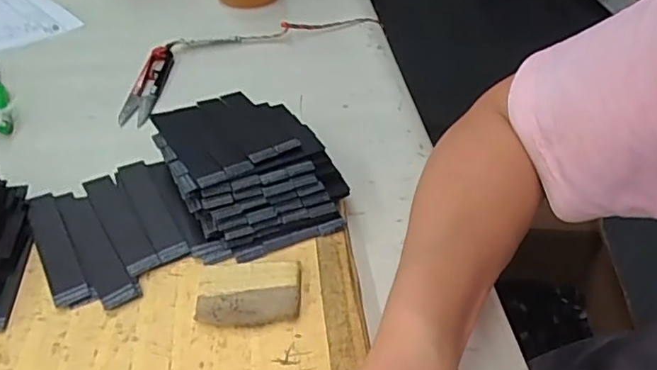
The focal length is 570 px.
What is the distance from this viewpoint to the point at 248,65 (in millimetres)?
533

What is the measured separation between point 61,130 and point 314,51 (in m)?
0.225

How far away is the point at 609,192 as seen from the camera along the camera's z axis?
294 millimetres

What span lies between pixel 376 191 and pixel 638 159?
0.610ft

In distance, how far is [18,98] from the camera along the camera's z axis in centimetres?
50.9

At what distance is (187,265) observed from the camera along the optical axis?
35.0 centimetres

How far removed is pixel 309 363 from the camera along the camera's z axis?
297 millimetres

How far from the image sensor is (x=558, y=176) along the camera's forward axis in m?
0.309

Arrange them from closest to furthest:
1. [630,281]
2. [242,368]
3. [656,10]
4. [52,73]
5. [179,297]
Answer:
[656,10]
[242,368]
[179,297]
[52,73]
[630,281]

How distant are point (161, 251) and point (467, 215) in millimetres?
181

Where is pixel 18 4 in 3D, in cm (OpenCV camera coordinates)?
(-31.4, -18.8, 64.3)

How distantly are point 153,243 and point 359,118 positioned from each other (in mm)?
191

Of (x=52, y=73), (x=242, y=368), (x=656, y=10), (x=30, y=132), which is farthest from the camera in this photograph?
(x=52, y=73)

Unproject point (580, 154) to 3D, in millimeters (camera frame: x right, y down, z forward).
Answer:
(138, -16, 292)

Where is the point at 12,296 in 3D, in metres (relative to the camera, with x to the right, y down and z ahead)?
(-0.168, 0.060, 0.344)

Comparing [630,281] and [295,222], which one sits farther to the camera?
[630,281]

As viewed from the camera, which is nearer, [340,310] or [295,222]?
[340,310]

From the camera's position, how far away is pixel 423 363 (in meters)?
0.219

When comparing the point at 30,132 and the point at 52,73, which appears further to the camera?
the point at 52,73

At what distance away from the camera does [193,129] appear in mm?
405

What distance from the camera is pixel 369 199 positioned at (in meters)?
0.403

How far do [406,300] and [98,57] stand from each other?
43.9 centimetres

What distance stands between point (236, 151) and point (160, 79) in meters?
0.172
